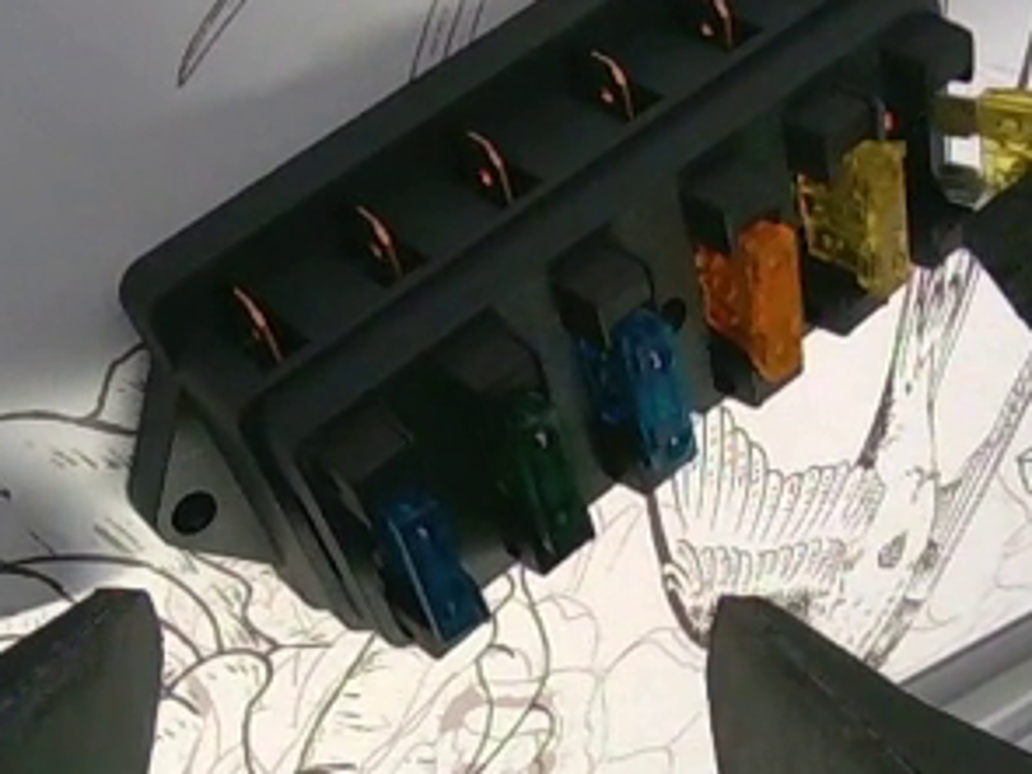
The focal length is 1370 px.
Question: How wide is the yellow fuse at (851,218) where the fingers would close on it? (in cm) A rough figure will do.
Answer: 1 centimeter

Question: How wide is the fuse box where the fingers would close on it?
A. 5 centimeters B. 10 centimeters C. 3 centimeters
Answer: A.

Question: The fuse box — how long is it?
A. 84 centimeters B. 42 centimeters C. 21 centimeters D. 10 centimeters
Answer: D.

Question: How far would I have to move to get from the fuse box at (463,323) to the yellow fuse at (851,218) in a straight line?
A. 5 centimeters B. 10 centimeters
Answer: A.

